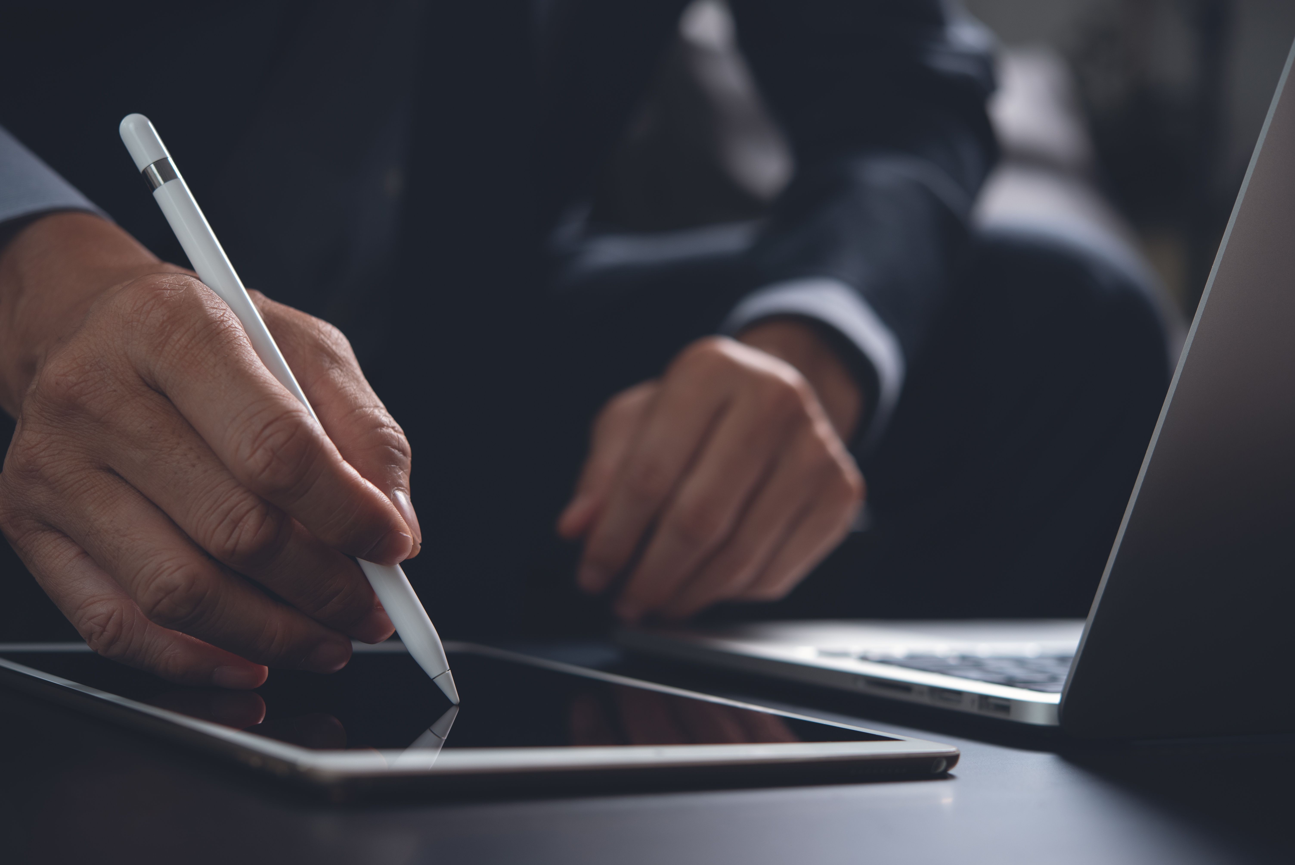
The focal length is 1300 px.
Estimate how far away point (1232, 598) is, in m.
0.320
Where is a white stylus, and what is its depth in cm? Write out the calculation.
Location: (275, 363)
Opposite edges: (130, 114), (456, 699)
Size in pixels = sqrt((456 - 130)^2 + (699 - 114)^2) = 670 px
True size: about 16.5 cm
Depth = focal length * true size / size in pixels = 1300 * 16.5 / 670 = 32.0 cm
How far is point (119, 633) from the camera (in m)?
0.330
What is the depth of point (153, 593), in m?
0.313
